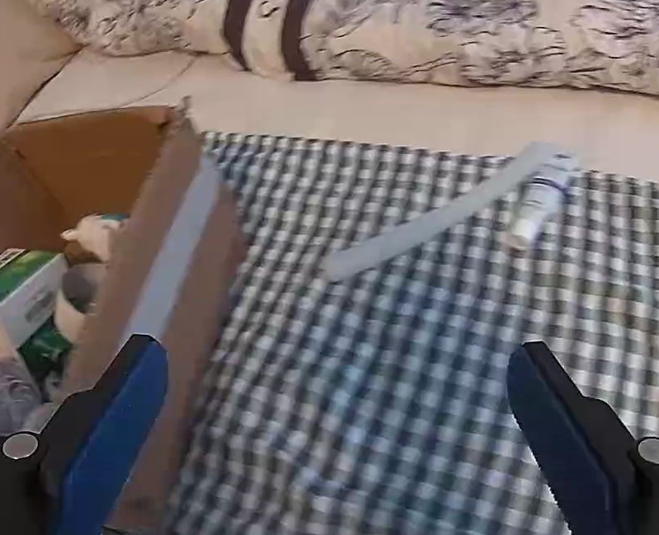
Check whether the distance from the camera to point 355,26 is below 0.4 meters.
no
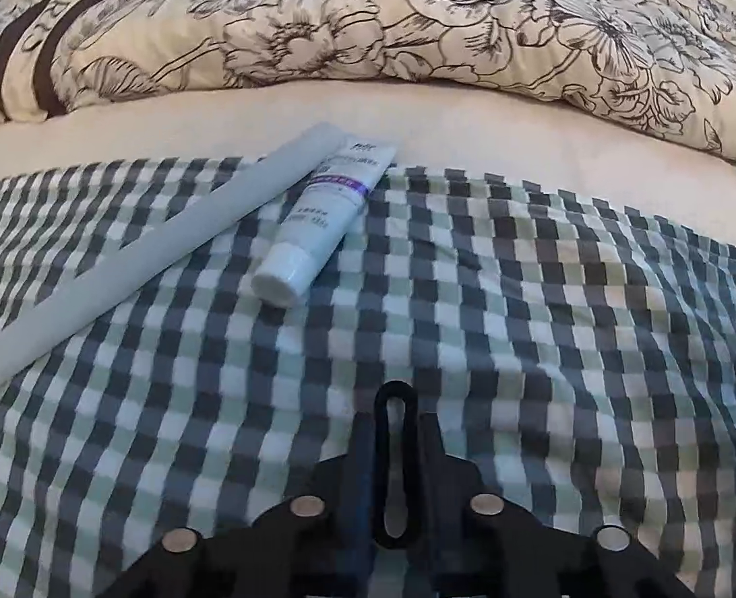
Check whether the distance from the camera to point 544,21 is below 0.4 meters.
yes
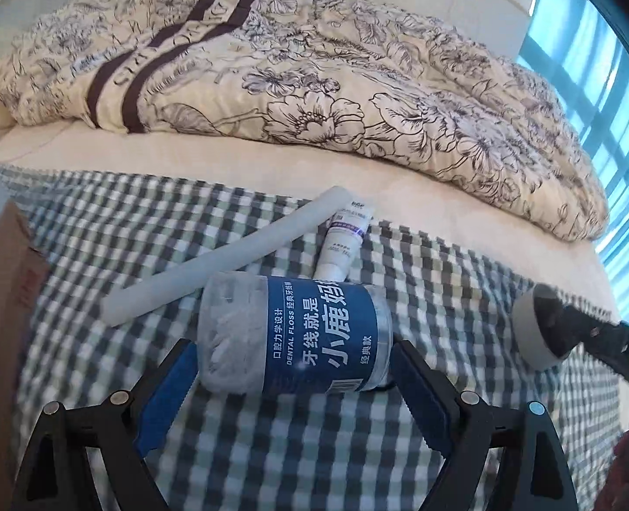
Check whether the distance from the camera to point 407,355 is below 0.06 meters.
no
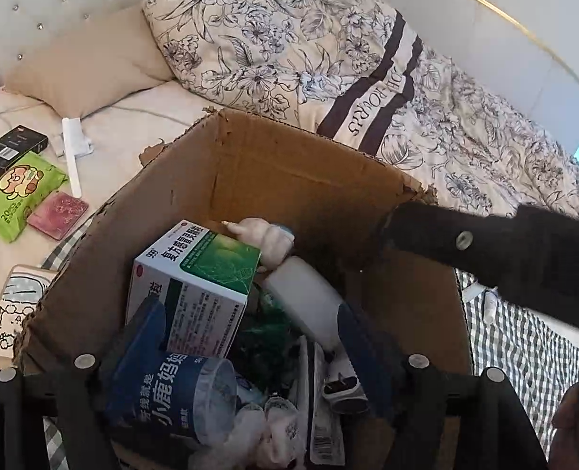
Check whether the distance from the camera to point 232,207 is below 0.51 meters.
yes
